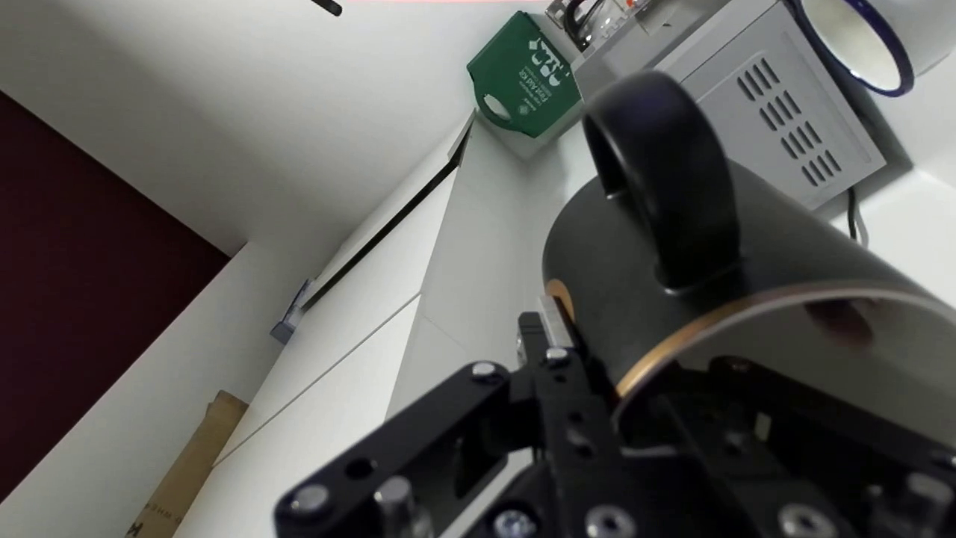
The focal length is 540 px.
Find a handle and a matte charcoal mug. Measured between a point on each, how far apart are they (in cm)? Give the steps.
Handle: at (648, 133), depth ≈ 11.4 cm
Matte charcoal mug: at (698, 273), depth ≈ 11.7 cm
Offset across the image ≈ 3.2 cm
Depth offset = 11.7 - 11.4 = 0.3 cm
Distance = √(offset across the image² + depth offset²) = √(3.2² + 0.3²) = 3.2 cm
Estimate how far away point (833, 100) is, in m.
0.574
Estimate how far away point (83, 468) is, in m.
1.091
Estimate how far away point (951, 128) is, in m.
0.477
